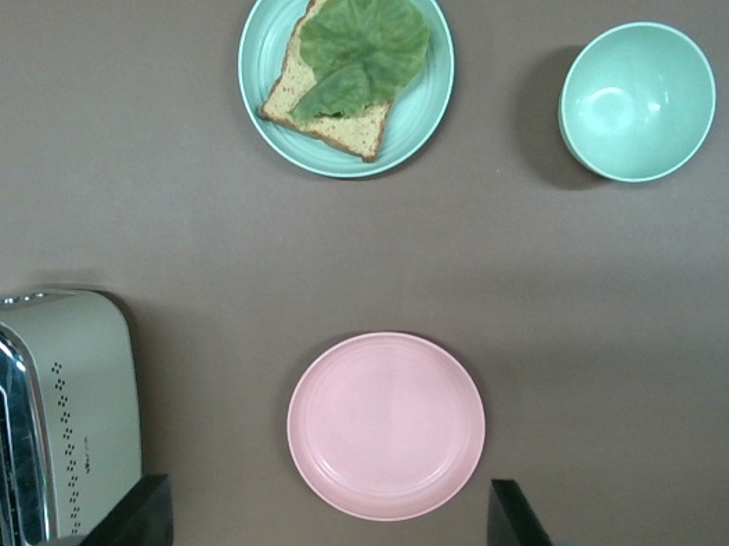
the pink plate at pixel (386, 411) horizontal side vs hand: right
Image vertical correction to aim the fingers at the light blue plate at pixel (421, 105): up
gripper advance to level with the pink plate at pixel (386, 411) (millimeters): 388
required lateral move for the light blue plate at pixel (421, 105): right
